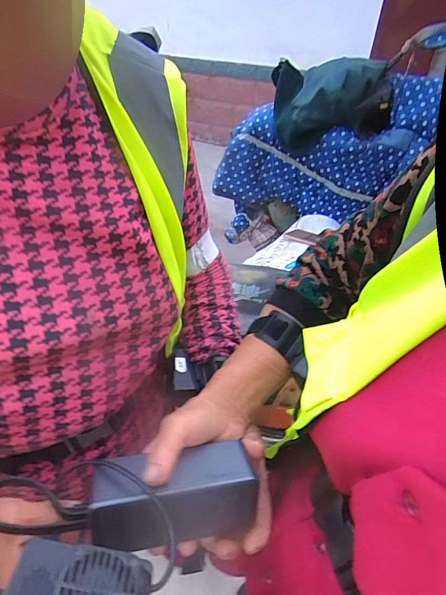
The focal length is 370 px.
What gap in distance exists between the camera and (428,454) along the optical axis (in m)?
0.179

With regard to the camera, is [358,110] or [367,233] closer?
[367,233]

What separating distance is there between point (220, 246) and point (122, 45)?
7.417 feet

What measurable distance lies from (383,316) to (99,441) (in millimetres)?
343

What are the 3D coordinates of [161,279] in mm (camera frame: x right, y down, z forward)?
(-63, -19, 385)

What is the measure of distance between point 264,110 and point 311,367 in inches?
54.06

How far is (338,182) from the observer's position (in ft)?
4.774

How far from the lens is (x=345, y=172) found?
4.665ft

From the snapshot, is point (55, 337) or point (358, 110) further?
point (358, 110)

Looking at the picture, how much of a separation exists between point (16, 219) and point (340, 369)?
0.281 metres

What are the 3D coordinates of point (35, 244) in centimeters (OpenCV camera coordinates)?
(-16.0, -4.5, 31.8)

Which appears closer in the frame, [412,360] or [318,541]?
[412,360]

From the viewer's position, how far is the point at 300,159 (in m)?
1.466

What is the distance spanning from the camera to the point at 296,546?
11.47 inches

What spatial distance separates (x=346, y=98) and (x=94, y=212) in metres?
1.256

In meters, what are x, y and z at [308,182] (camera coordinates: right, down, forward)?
(0.352, -0.471, 1.519)

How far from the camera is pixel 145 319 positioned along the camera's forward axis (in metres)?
0.374

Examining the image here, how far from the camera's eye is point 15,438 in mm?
340

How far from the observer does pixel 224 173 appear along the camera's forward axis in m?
1.525

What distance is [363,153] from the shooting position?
1.362 m

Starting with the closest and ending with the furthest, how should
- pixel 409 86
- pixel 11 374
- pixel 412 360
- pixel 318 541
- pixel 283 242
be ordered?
pixel 412 360, pixel 318 541, pixel 11 374, pixel 283 242, pixel 409 86

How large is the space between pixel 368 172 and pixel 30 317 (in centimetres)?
139.4

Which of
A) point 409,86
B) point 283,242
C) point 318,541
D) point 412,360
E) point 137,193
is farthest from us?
point 409,86
